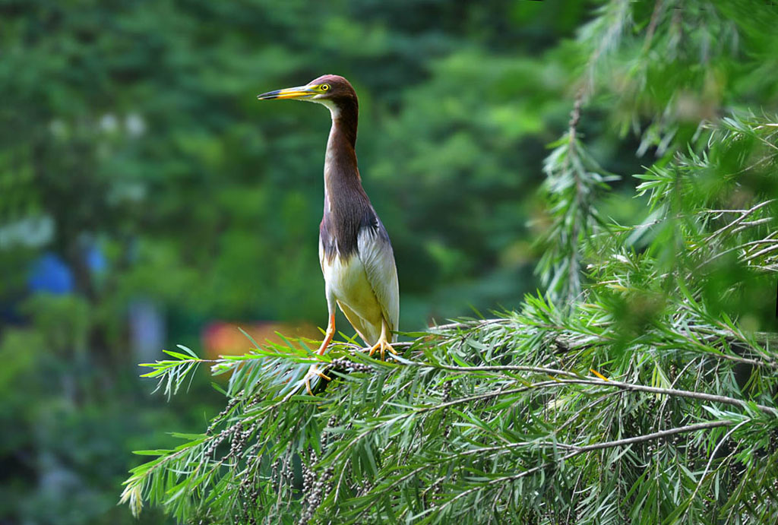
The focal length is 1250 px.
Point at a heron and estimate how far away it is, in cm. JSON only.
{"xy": [350, 229], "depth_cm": 154.1}
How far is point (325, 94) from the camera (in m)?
1.538
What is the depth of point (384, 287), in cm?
157.7
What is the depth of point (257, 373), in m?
1.213
